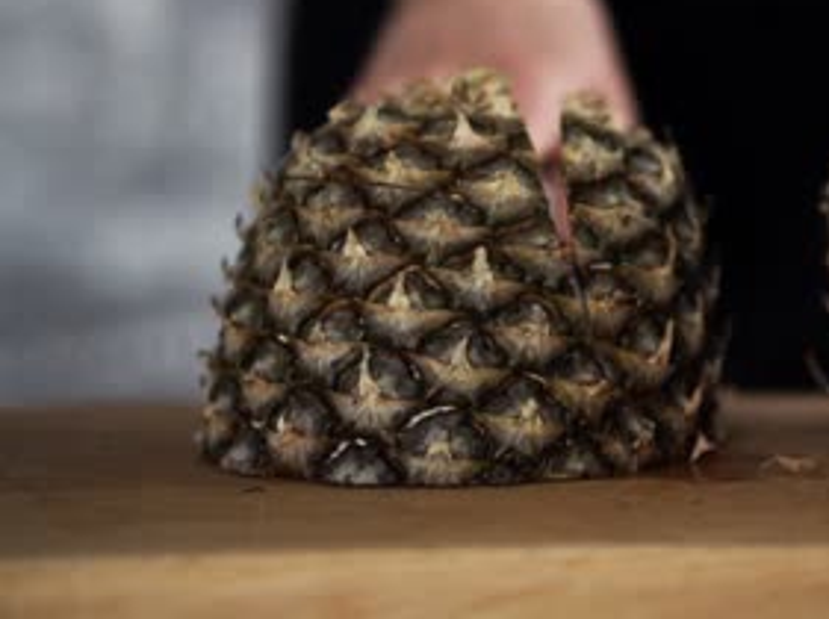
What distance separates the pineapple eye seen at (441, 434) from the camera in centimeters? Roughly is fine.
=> 63 cm
